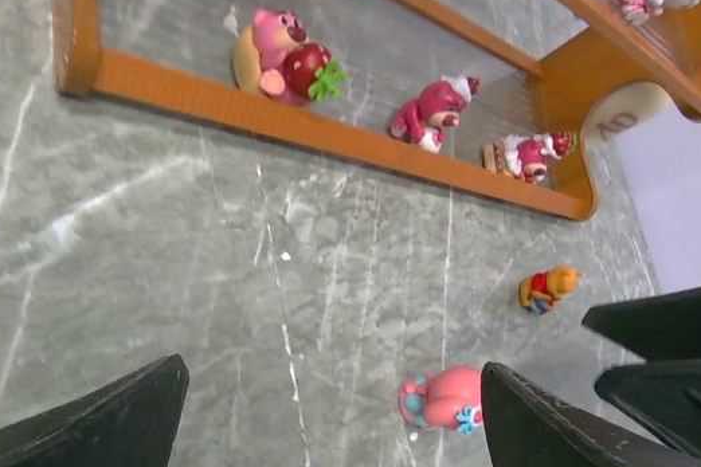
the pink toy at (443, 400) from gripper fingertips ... 176 mm
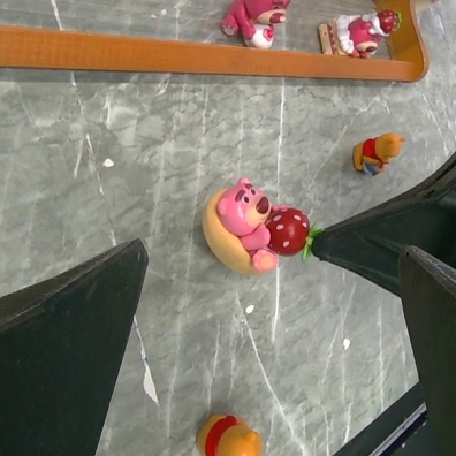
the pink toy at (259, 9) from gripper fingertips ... 254 mm
